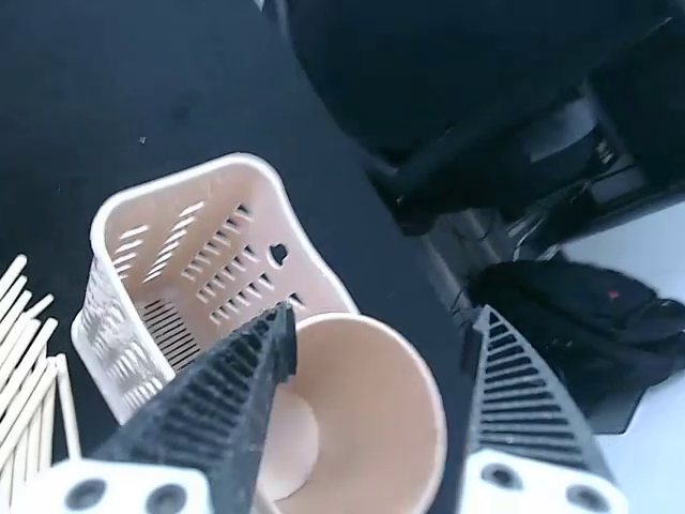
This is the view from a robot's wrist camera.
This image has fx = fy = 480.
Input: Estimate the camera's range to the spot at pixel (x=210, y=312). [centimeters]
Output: 32.6 cm
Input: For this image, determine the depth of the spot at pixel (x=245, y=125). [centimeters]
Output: 40.5 cm
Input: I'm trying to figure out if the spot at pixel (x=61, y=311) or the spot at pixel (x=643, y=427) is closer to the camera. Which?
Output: The spot at pixel (x=61, y=311)
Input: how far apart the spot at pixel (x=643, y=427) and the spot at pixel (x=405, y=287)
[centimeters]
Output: 70.0 cm
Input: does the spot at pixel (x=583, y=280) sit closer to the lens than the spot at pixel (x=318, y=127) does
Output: No
